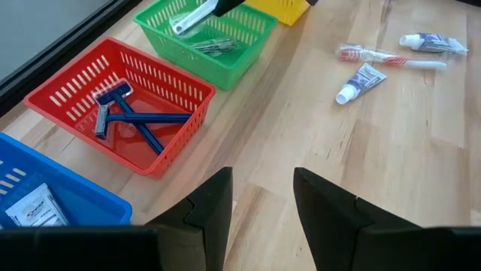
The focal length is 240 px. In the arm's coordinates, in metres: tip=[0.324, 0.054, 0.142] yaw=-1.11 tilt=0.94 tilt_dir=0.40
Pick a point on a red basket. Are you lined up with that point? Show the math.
Red basket: at (161, 162)
Going straight down, the gripper lands at: (242, 244)
Error right in the image ≈ -0.078 m
Error up in the image ≈ 0.062 m
Image right, in the arm's axes = (cos(yaw), sin(yaw)) = (cos(-1.11), sin(-1.11)) = (0.445, -0.896)
Image up, in the arm's axes = (-sin(yaw), cos(yaw)) = (0.896, 0.445)
Move = error right × image right + error up × image up = -0.078 × (0.445, -0.896) + 0.062 × (0.896, 0.445) = (0.021, 0.097) m
Goal = tip + move = (0.324, 0.054) + (0.021, 0.097) = (0.345, 0.151) m
Length of the move = √(0.021² + 0.097²) = 0.099 m
Lined up (within 0.02 m)? 0.099 ≥ 0.02, so no
